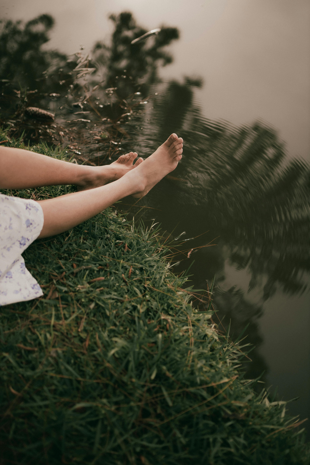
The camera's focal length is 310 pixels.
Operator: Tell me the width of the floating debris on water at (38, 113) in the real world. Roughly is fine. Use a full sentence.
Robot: The real width of the floating debris on water at (38, 113) is roughly 0.03 meters.
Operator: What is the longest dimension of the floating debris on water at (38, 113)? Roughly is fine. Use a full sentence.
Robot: Taking its longest dimension, the floating debris on water at (38, 113) measures about 0.11 meters.
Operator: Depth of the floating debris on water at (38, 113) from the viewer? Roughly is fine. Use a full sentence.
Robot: The camera sees the floating debris on water at (38, 113) at a depth of 1.14 meters.
